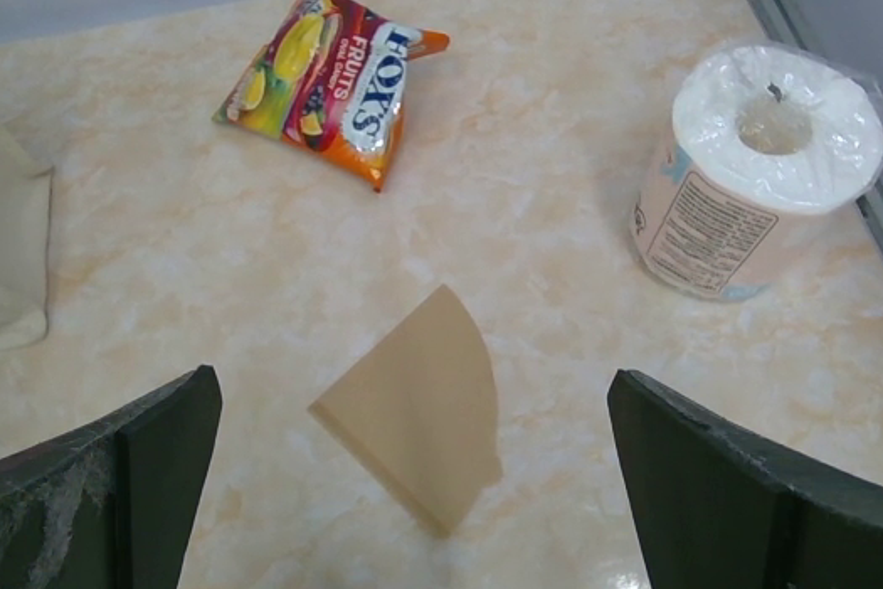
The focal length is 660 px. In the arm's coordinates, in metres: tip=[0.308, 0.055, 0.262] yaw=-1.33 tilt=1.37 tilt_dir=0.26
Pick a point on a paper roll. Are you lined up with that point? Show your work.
Paper roll: pixel (779, 138)
Where the gripper would land if it went straight down: (464, 544)
Error right in the image ≈ 0.171 m
Error up in the image ≈ 0.174 m
Image right, in the arm's axes = (cos(yaw), sin(yaw)) = (cos(-1.33), sin(-1.33)) = (0.238, -0.971)
Image up, in the arm's axes = (-sin(yaw), cos(yaw)) = (0.971, 0.238)
Move = error right * image right + error up * image up = 0.171 * (0.238, -0.971) + 0.174 * (0.971, 0.238) = (0.210, -0.125) m
Goal = tip + move = (0.308, 0.055) + (0.210, -0.125) = (0.518, -0.070) m
Length of the move = sqrt(0.210^2 + (-0.125)^2) = 0.244 m
Lined up (within 0.02 m)? 0.244 >= 0.02, so no
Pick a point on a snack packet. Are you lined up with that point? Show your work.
Snack packet: pixel (320, 88)
Where the gripper would land if it went straight down: (464, 544)
Error right in the image ≈ -0.089 m
Error up in the image ≈ 0.296 m
Image right, in the arm's axes = (cos(yaw), sin(yaw)) = (cos(-1.33), sin(-1.33)) = (0.238, -0.971)
Image up, in the arm's axes = (-sin(yaw), cos(yaw)) = (0.971, 0.238)
Move = error right * image right + error up * image up = -0.089 * (0.238, -0.971) + 0.296 * (0.971, 0.238) = (0.266, 0.157) m
Goal = tip + move = (0.308, 0.055) + (0.266, 0.157) = (0.574, 0.212) m
Length of the move = sqrt(0.266^2 + 0.157^2) = 0.309 m
Lined up (within 0.02 m)? 0.309 >= 0.02, so no
